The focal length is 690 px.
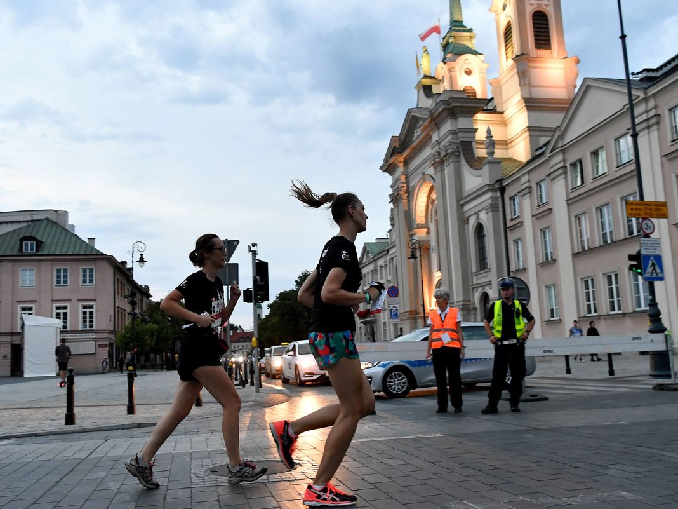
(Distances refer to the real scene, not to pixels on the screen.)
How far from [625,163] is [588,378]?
1555 cm

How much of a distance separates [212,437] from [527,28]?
50682 millimetres

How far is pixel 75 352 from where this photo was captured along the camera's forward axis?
200ft

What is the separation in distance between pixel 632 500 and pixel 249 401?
11.6 m

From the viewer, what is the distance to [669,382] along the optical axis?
1269 centimetres

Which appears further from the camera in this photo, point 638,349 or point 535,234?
point 535,234

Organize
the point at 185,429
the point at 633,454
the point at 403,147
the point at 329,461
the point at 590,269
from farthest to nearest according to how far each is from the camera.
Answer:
1. the point at 403,147
2. the point at 590,269
3. the point at 185,429
4. the point at 633,454
5. the point at 329,461

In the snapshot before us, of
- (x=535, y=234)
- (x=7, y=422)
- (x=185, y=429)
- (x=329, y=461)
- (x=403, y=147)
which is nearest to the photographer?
(x=329, y=461)

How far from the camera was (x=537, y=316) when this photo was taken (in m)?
39.6

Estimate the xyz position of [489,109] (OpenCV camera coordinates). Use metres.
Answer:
(12.62, -12.16, 57.61)

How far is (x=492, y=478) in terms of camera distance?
5.17 m

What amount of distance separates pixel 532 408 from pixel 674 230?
19.5m

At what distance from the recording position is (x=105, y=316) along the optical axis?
6245cm

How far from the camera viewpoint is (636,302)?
98.0 feet

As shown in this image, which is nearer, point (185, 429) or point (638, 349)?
point (185, 429)

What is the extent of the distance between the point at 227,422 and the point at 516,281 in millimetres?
8690

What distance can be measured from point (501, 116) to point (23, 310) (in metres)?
44.3

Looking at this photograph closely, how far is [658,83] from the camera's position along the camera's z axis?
2706 centimetres

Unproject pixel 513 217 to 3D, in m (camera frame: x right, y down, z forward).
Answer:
(11.03, -2.37, 43.32)

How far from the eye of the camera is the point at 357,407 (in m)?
4.61

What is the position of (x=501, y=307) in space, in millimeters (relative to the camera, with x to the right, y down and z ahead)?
(2379, 772, 10046)

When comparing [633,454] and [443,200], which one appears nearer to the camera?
[633,454]

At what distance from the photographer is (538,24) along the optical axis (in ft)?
174
